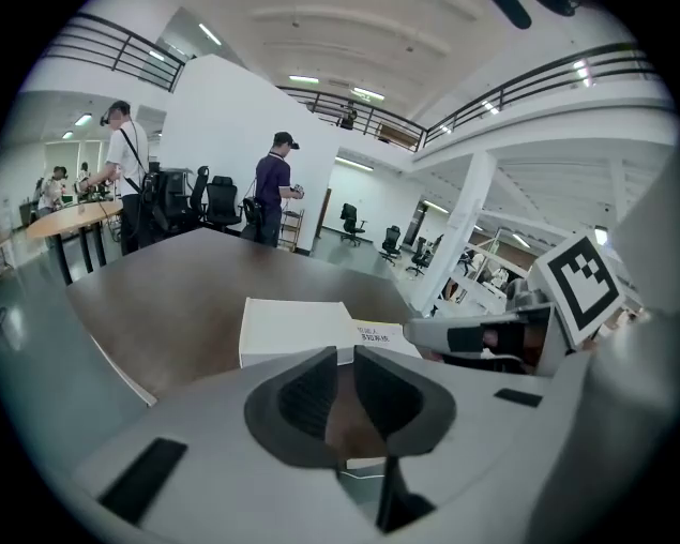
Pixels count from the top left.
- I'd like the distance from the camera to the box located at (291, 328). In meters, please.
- It's about 0.316 m away.
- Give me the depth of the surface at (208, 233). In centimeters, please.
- Somewhere near 74.9 cm.
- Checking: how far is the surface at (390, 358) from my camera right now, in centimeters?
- The camera is 8.6 cm from the surface at (390, 358).
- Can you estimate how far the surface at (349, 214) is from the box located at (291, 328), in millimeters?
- My estimate is 4626 mm.
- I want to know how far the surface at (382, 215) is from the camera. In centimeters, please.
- Around 482.2 cm.
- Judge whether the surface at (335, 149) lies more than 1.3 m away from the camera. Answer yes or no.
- yes
